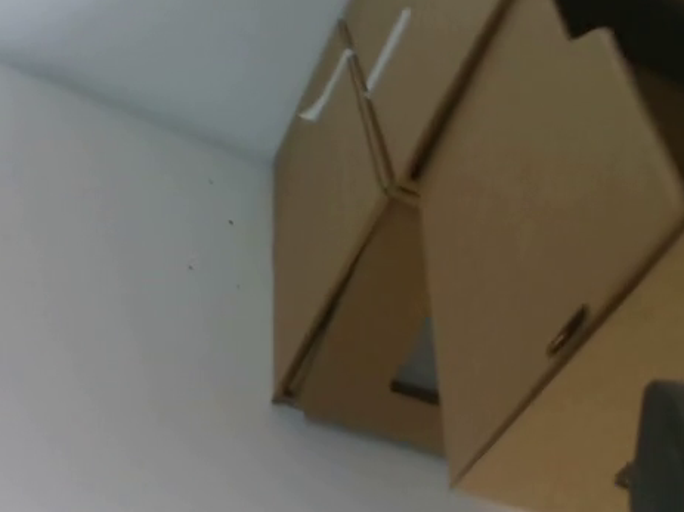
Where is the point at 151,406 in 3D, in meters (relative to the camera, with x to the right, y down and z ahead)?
(-0.093, 0.074, 0.443)

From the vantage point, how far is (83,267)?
1.703 ft

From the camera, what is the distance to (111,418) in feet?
1.391

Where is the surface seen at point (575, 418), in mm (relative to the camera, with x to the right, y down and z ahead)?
(73, 51, 280)

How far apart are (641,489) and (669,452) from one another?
0.016 m

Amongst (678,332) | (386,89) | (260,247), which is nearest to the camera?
(678,332)

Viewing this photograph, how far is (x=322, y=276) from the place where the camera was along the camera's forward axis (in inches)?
18.39

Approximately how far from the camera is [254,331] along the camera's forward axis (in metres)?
0.542

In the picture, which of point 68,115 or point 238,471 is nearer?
point 238,471

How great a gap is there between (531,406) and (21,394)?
246 mm

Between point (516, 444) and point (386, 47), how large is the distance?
0.302 m

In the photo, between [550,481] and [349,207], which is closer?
[550,481]

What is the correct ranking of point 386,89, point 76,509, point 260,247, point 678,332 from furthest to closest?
point 260,247
point 386,89
point 76,509
point 678,332

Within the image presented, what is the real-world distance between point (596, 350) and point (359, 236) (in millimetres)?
190

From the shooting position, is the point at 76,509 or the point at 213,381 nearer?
the point at 76,509

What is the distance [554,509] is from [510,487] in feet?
0.081

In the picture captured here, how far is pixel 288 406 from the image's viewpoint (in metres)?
0.491

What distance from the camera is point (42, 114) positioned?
26.18 inches

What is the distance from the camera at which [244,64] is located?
0.713 metres

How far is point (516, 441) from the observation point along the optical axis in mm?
286

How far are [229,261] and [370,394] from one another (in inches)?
6.53

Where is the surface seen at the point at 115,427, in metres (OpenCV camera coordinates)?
(-0.105, 0.080, 0.421)

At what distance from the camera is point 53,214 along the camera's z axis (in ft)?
1.816
